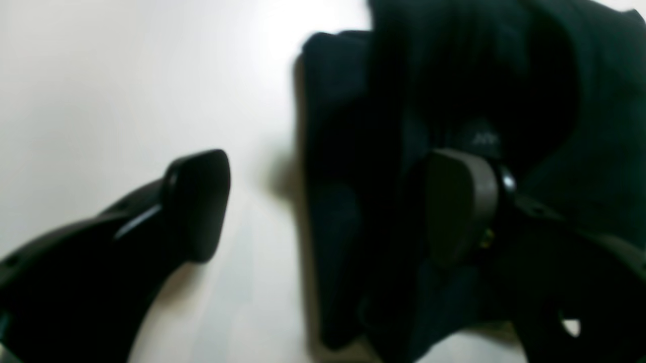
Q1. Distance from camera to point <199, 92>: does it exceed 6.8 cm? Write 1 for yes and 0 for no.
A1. 1

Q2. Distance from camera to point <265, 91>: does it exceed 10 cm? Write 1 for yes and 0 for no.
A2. 1

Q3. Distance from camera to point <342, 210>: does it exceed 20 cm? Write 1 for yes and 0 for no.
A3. 0

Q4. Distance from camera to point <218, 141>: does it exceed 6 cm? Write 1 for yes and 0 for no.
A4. 1

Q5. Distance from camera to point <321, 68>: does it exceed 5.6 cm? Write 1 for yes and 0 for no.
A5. 1

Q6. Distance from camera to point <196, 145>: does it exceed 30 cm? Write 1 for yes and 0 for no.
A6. 0

